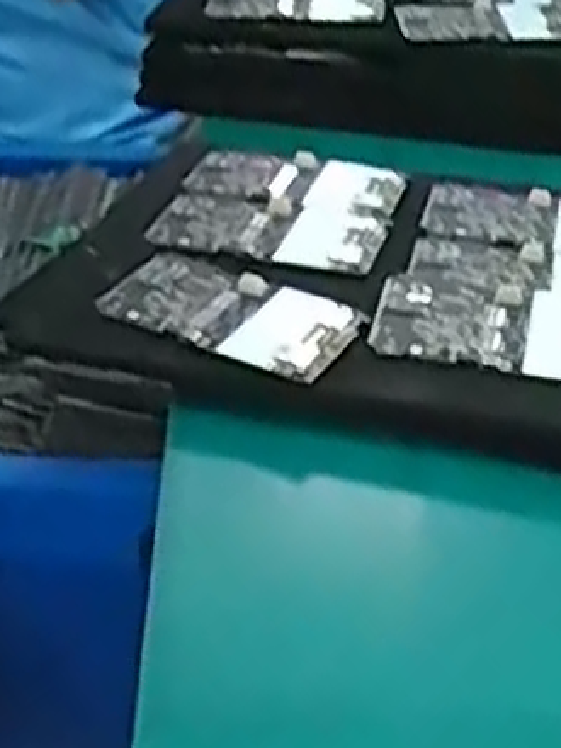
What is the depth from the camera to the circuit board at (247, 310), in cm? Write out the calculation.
Opposite edges: (124, 278), (342, 352)
Real size across the view: about 11.8 cm
Apparent size = sqrt((342 - 124)^2 + (352 - 278)^2) = 230 px
Focal length: about 1190 px
Distance = focal length * real size / apparent size = 1190 * 11.8 / 230 = 61.1 cm
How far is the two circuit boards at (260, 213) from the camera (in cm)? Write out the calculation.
Opposite edges: (146, 238), (406, 180)
Real size across the view: about 15.7 cm
Apparent size = sqrt((406 - 146)^2 + (238 - 180)^2) = 266 px
Distance = focal length * real size / apparent size = 1190 * 15.7 / 266 = 70.2 cm
